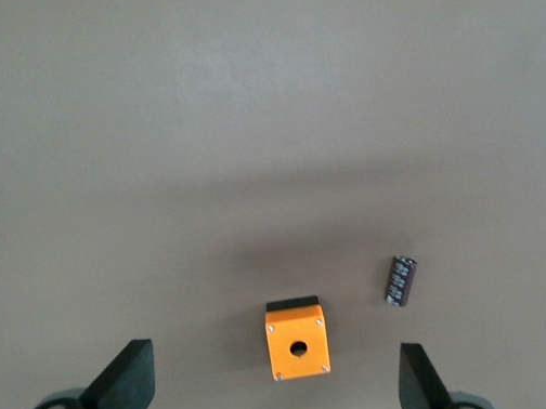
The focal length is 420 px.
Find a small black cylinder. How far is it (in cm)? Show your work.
Pixel: (403, 269)
Edge pixels: (395, 305), (405, 257)
Span in the image = √((405 - 395)² + (305 - 257)²) = 49 px
True span ≈ 6.8 cm
Distance from the camera = focal length · true span / span in the image = 420 · 6.8 / 49 = 58.3 cm
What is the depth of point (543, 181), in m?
0.570
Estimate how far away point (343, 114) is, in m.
0.527
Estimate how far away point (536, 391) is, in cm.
63.6
